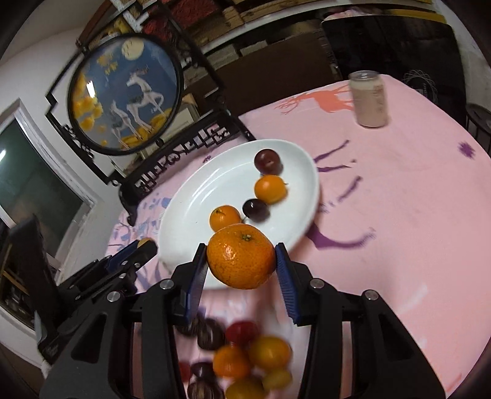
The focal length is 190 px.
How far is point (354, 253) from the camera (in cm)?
16.0
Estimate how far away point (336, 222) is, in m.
0.192
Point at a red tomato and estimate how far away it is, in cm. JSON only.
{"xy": [239, 333], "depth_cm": 14.3}
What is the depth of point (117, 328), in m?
0.046
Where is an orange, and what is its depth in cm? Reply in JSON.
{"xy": [241, 257], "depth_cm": 10.1}
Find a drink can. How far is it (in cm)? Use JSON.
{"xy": [365, 83], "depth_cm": 20.1}
